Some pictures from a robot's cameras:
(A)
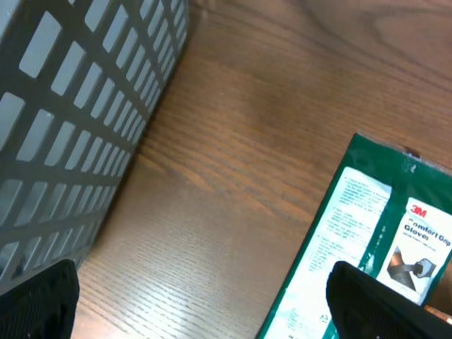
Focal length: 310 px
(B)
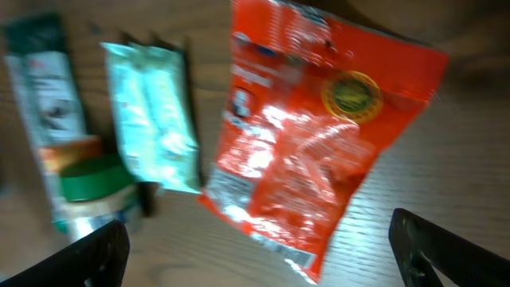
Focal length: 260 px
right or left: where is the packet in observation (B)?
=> left
